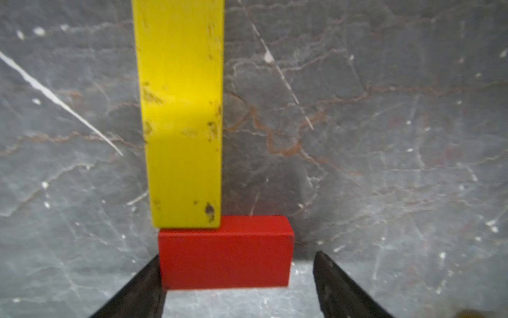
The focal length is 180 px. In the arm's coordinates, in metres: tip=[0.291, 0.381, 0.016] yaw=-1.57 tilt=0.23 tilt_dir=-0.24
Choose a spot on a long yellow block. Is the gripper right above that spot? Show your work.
Long yellow block: pixel (181, 110)
Where the gripper would land: (247, 261)
Error right in the picture ≈ -0.024 m
Error up in the picture ≈ 0.072 m
Picture right, in the arm's axes = (cos(yaw), sin(yaw)) = (cos(-1.57), sin(-1.57)) = (0.001, -1.000)
Picture up, in the arm's axes = (-sin(yaw), cos(yaw)) = (1.000, 0.001)
Move = error right × picture right + error up × picture up = -0.024 × (0.001, -1.000) + 0.072 × (1.000, 0.001) = (0.072, 0.024) m
Target = tip + move = (0.291, 0.381) + (0.072, 0.024) = (0.363, 0.405) m
Distance to move = √(0.072² + 0.024²) = 0.076 m
Lined up (within 0.02 m)? 0.076 ≥ 0.02, so no
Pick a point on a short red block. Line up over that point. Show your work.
Short red block: pixel (225, 253)
Where the gripper would land: (247, 261)
Error right in the picture ≈ -0.010 m
Error up in the picture ≈ 0.017 m
Picture right, in the arm's axes = (cos(yaw), sin(yaw)) = (cos(-1.57), sin(-1.57)) = (0.001, -1.000)
Picture up, in the arm's axes = (-sin(yaw), cos(yaw)) = (1.000, 0.001)
Move = error right × picture right + error up × picture up = -0.010 × (0.001, -1.000) + 0.017 × (1.000, 0.001) = (0.017, 0.010) m
Target = tip + move = (0.291, 0.381) + (0.017, 0.010) = (0.308, 0.391) m
Distance to move = √(0.017² + 0.010²) = 0.01972 m
Lined up to begin with (within 0.02 m)? 0.01972 < 0.02, so yes
